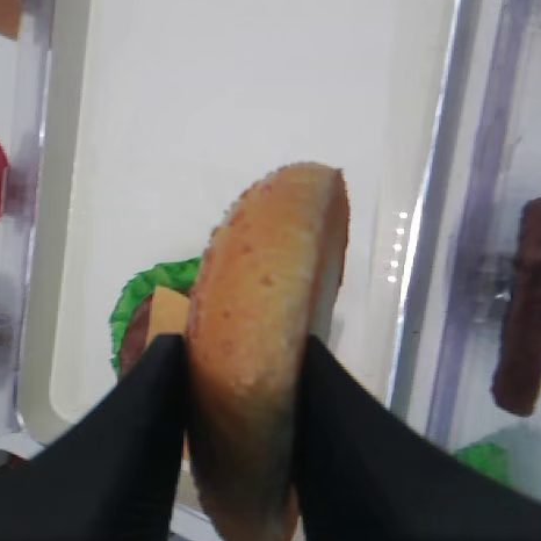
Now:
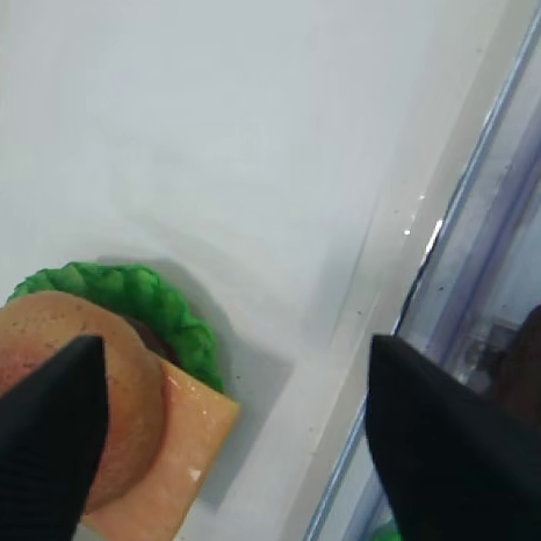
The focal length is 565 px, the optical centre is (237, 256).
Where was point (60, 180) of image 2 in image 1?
[145, 210]
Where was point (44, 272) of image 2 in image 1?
[140, 274]
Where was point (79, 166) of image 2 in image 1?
[157, 197]
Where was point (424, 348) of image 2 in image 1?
[443, 288]
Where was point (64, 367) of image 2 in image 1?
on the gripper
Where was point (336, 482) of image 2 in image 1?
hidden
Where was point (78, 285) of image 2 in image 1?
[165, 280]
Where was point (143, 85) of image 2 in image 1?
[194, 127]
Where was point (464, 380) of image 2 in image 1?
[483, 308]
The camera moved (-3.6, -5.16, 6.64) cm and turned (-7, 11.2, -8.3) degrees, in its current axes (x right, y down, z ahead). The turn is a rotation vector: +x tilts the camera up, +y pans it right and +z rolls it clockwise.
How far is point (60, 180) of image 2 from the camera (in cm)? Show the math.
Match in image 1: (145, 210)
Lens distortion: small
With the camera's turn undone = (145, 210) rotated by (7, -11.2, 8.3) degrees = (37, 113)
Shift in y = 113 - 180 = -67 px
Pixels from centre = 113 - 256 = -143 px
Depth = (focal length * move down - pixels from centre * move ahead) / shift = (565 * (-5.16) - (-143) * 6.64) / (-67) = (-2915.4 - (-949.52)) / (-67) = -1965.88 / (-67) = 29.3 cm
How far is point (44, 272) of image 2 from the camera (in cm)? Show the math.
Match in image 1: (140, 274)
Lens distortion: small
With the camera's turn undone = (140, 274) rotated by (7, -11.2, 8.3) degrees = (24, 180)
Shift in y = 180 - 272 = -92 px
Pixels from centre = 180 - 256 = -76 px
Depth = (focal length * move down - pixels from centre * move ahead) / shift = (565 * (-5.16) - (-76) * 6.64) / (-92) = (-2915.4 - (-504.64)) / (-92) = -2410.76 / (-92) = 26.2 cm
